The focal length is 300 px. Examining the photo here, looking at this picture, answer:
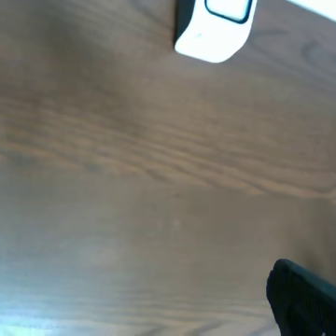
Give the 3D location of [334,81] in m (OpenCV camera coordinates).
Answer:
(0.301, -0.158, 0.603)

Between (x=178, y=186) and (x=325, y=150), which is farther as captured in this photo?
(x=325, y=150)

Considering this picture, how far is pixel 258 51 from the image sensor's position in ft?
1.693

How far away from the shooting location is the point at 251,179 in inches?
18.68

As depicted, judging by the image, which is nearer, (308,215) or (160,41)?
(160,41)

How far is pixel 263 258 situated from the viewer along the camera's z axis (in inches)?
18.41

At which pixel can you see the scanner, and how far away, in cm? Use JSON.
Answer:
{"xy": [215, 22], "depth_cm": 39.4}

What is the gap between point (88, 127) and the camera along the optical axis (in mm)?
358

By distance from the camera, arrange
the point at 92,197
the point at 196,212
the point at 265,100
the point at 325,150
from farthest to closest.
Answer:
1. the point at 325,150
2. the point at 265,100
3. the point at 196,212
4. the point at 92,197

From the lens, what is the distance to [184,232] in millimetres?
406

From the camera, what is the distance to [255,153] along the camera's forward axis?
0.486 meters

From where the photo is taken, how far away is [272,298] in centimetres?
9.9

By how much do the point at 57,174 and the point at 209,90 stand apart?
0.831ft

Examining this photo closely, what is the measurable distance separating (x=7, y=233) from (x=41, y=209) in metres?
0.043

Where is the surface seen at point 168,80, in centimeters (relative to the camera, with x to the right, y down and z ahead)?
(-0.1, -12.1, 42.3)

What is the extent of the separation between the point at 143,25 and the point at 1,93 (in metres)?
0.213

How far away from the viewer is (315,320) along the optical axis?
0.081 metres

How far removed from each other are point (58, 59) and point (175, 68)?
0.539ft
